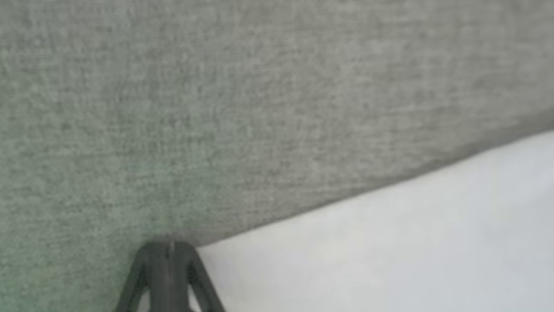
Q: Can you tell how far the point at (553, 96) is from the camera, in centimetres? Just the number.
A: 12.4
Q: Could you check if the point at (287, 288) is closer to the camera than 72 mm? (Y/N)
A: N
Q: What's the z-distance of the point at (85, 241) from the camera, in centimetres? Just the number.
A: 8.8
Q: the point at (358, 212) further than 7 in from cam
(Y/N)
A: N
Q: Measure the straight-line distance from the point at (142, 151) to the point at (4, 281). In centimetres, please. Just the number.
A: 4.0
